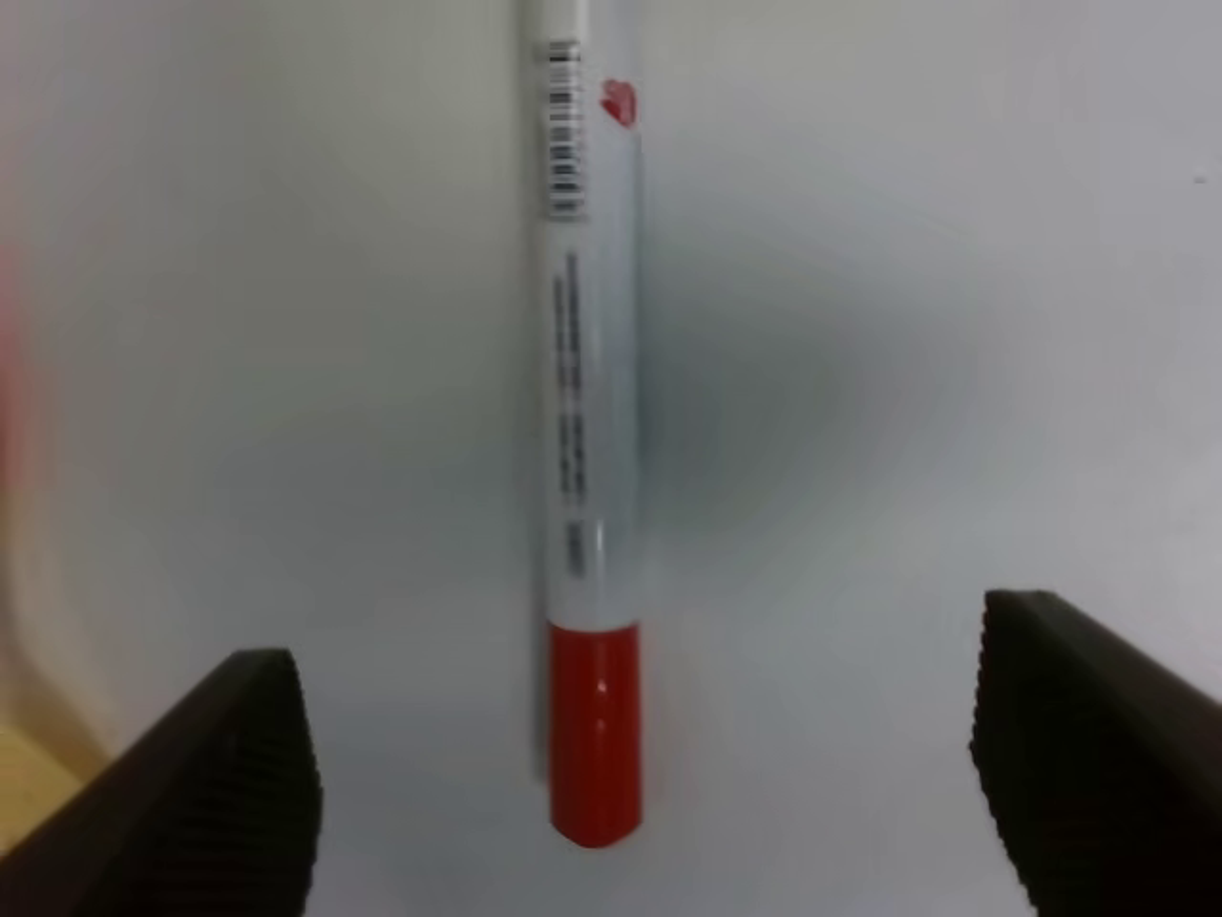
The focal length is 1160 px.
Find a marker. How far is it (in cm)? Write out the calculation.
Position in the image: (583, 52)
Edge pixels: (544, 424), (636, 422)
Size in pixels = √((636 − 544)² + (424 − 422)²) = 92 px
Actual size ≈ 1.4 cm
Distance = focal length × actual size ÷ size in pixels = 1160 × 1.4 ÷ 92 = 17.7 cm
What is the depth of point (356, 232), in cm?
19.2
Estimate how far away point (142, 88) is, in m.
0.19
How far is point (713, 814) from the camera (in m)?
0.20
